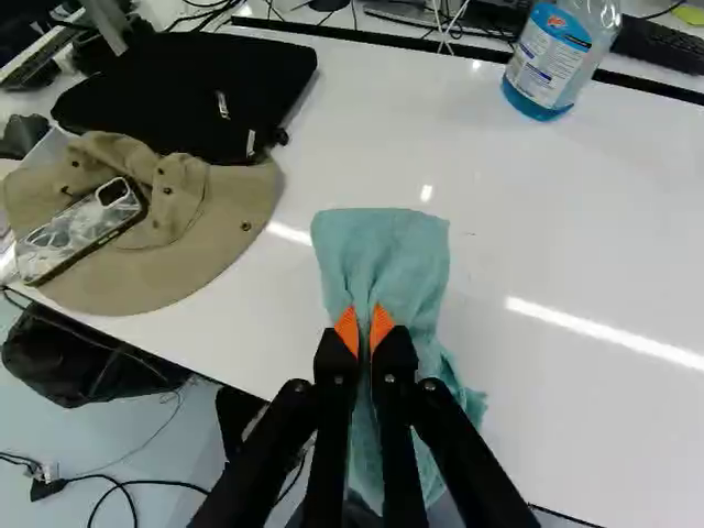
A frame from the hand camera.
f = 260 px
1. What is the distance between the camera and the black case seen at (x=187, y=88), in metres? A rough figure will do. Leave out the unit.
0.36
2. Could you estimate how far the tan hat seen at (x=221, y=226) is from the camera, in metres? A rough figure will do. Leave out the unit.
0.32
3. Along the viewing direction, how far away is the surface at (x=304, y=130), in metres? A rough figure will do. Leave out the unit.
0.39
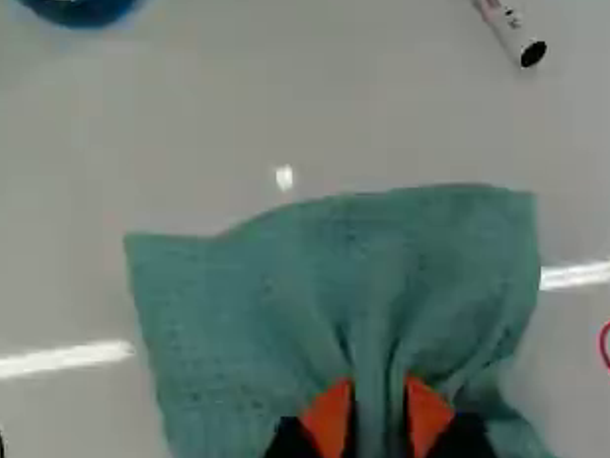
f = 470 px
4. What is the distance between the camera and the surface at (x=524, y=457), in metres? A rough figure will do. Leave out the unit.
0.16
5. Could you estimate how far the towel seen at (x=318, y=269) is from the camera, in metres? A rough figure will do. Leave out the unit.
0.21
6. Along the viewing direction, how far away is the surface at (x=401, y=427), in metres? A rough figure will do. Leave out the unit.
0.16
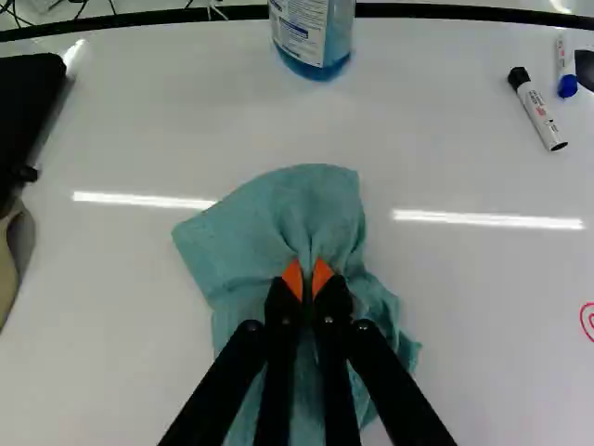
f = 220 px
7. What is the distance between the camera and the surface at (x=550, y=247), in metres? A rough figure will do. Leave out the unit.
0.21
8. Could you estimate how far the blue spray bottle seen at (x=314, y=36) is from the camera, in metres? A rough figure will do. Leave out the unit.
0.24
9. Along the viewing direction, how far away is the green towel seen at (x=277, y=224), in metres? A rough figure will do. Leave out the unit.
0.18
